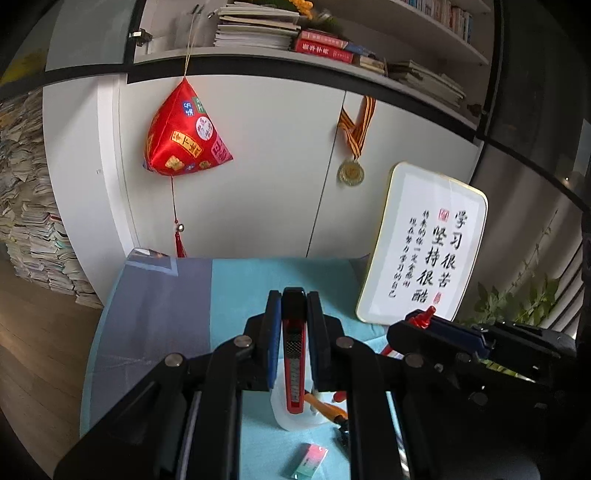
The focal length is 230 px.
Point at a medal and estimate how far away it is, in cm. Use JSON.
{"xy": [351, 171], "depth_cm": 52.5}
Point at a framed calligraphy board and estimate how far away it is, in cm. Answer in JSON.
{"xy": [424, 247], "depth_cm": 28.9}
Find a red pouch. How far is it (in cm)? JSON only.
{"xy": [184, 136], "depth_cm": 31.2}
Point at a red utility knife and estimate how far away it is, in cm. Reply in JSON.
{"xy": [294, 354], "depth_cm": 11.8}
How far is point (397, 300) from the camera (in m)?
0.31
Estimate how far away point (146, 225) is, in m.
0.52
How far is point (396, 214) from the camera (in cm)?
28.3
